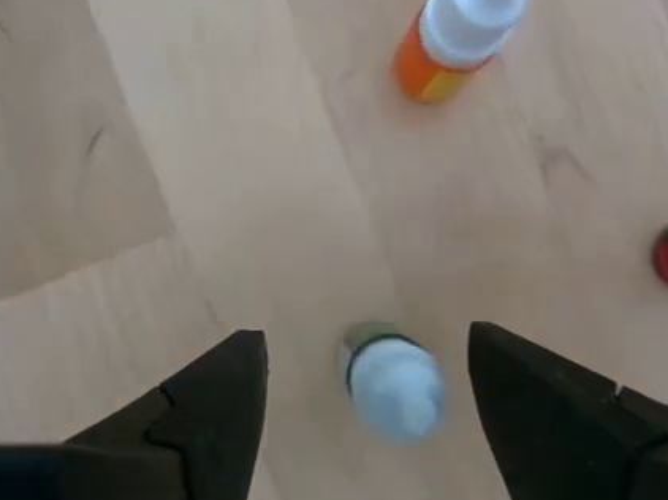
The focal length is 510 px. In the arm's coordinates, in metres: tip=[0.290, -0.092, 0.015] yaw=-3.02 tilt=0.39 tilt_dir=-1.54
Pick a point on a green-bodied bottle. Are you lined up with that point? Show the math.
Green-bodied bottle: at (396, 386)
Going straight down, the gripper lands at: (372, 340)
Offset right in the picture ≈ 0.002 m
Offset up in the picture ≈ -0.007 m
Picture right, in the arm's axes = (cos(yaw), sin(yaw)) = (cos(-3.02), sin(-3.02)) = (-0.993, -0.121)
Picture up, in the arm's axes = (-sin(yaw), cos(yaw)) = (0.121, -0.993)
Move = offset right × picture right + offset up × picture up = 0.002 × (-0.993, -0.121) + (-0.007) × (0.121, -0.993) = (-0.003, 0.007) m
New position = tip + move = (0.290, -0.092) + (-0.003, 0.007) = (0.287, -0.085) m
Distance to move = √((-0.003)² + 0.007²) = 0.008 m
Lined up (within 0.02 m)? 0.008 < 0.02, so yes
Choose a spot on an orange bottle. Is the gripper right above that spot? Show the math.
Orange bottle: at (455, 30)
Going straight down, the gripper lands at: (372, 340)
Offset right in the picture ≈ 0.015 m
Offset up in the picture ≈ 0.063 m
Picture right, in the arm's axes = (cos(yaw), sin(yaw)) = (cos(-3.02), sin(-3.02)) = (-0.993, -0.121)
Picture up, in the arm's axes = (-sin(yaw), cos(yaw)) = (0.121, -0.993)
Move = offset right × picture right + offset up × picture up = 0.015 × (-0.993, -0.121) + 0.063 × (0.121, -0.993) = (-0.007, -0.064) m
New position = tip + move = (0.290, -0.092) + (-0.007, -0.064) = (0.283, -0.156) m
Distance to move = √((-0.007)² + (-0.064)²) = 0.064 m
Lined up (within 0.02 m)? 0.064 ≥ 0.02, so no
